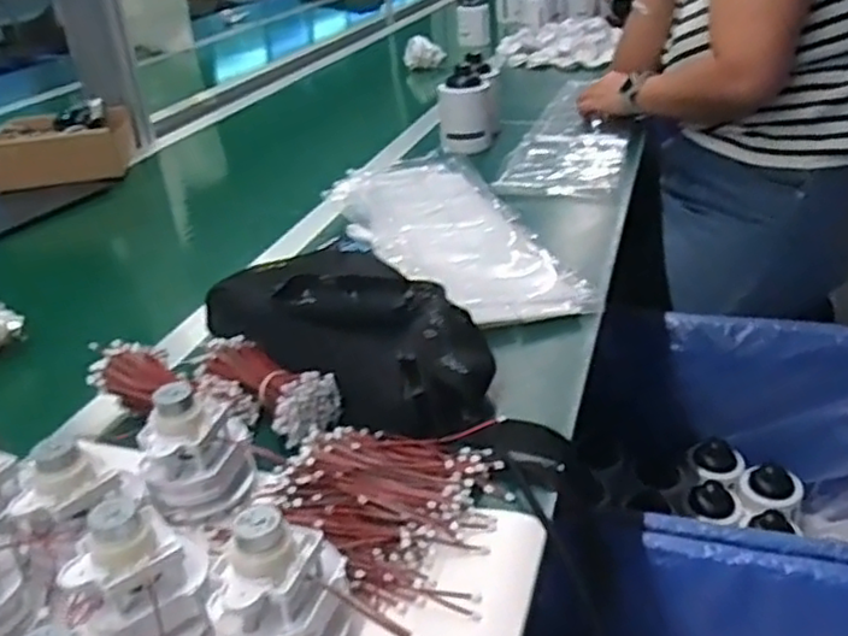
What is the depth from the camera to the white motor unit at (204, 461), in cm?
50.2
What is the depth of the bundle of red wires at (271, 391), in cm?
59.3
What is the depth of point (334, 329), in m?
0.588
